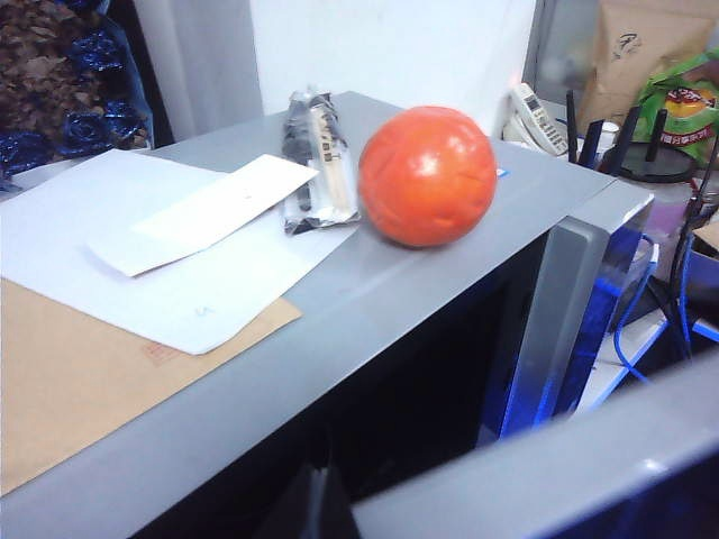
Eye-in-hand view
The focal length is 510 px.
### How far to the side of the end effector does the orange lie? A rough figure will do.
right by 36 mm

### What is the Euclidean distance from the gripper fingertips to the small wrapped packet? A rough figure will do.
292 mm

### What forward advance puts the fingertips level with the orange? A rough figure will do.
179 mm

